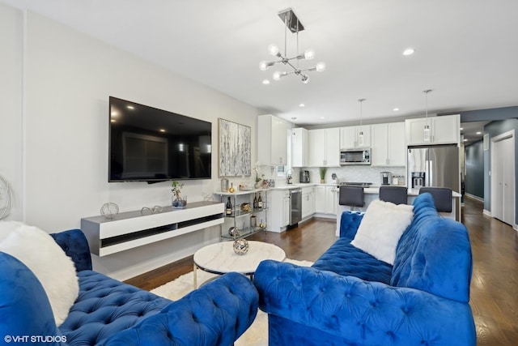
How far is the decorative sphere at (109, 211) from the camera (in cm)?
274.8
